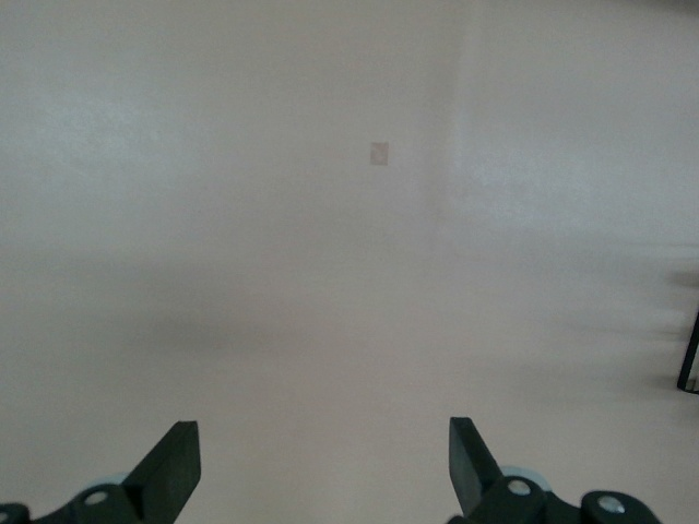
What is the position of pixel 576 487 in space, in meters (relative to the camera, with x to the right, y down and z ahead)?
(0.332, 0.329, 0.624)

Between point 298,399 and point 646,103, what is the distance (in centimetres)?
62.5

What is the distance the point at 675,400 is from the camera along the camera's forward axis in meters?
0.61

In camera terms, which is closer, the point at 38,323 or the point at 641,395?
the point at 38,323

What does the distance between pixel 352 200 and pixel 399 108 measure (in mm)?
135

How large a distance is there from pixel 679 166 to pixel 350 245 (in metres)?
0.47

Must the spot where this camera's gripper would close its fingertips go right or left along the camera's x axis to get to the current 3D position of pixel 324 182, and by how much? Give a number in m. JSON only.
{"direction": "left", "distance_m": 0.027}

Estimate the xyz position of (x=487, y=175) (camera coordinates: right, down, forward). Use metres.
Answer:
(0.182, -0.124, 0.571)

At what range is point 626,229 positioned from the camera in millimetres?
585

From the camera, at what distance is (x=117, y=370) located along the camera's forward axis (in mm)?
584

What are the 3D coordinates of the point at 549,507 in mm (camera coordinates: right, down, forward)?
(47, 57, 99)

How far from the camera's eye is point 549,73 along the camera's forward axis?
1.832ft

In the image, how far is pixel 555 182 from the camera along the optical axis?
1.887ft

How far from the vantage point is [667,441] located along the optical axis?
62.1 cm

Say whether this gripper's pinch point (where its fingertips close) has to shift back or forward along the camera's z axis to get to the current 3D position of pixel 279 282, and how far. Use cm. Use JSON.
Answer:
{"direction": "forward", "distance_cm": 41.4}

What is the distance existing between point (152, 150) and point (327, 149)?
0.23m

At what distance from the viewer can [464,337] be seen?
595 millimetres

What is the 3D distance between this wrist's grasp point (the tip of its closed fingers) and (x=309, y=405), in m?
0.46

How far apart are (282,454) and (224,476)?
90 millimetres

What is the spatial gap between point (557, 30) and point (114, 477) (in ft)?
2.85

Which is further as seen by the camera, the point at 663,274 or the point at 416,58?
the point at 663,274

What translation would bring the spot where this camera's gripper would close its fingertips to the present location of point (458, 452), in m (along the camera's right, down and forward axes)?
(0.044, -0.003, -0.029)

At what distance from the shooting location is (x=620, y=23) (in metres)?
0.55

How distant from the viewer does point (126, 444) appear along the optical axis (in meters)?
0.60
